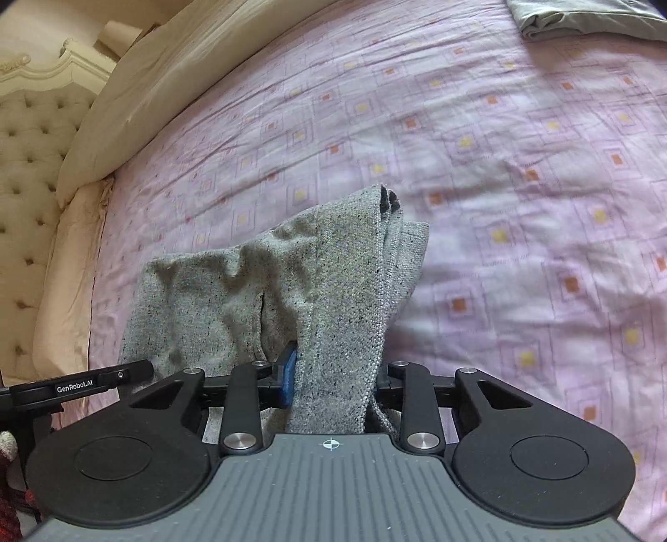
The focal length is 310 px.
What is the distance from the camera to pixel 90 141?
0.689 metres

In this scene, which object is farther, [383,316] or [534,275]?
[534,275]

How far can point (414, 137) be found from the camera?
9.76 inches

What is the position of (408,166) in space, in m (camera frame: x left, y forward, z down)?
(-0.067, 0.244, -0.096)

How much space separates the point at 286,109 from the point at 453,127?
0.226 meters

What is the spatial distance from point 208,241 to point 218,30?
52.9cm

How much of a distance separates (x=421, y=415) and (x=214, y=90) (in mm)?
677

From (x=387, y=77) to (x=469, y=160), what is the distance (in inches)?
5.98

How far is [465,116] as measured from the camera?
22.6 centimetres

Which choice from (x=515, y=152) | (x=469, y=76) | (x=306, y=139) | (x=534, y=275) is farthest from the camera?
(x=306, y=139)

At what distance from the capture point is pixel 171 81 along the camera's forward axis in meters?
0.527

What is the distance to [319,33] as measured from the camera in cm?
38.6

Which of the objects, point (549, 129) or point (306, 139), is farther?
point (306, 139)

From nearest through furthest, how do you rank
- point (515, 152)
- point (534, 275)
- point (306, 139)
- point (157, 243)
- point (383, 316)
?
1. point (383, 316)
2. point (534, 275)
3. point (515, 152)
4. point (306, 139)
5. point (157, 243)

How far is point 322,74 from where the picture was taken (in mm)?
340

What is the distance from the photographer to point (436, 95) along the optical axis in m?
0.247

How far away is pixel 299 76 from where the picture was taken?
36.7 centimetres

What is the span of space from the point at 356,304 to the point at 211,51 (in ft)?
2.099

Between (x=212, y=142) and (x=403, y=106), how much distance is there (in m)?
0.321

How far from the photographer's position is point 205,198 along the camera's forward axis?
15.76 inches

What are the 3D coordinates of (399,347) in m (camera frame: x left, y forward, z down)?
(-0.050, 0.211, 0.048)

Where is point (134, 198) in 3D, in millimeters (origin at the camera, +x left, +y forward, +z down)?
(451, 593, -186)
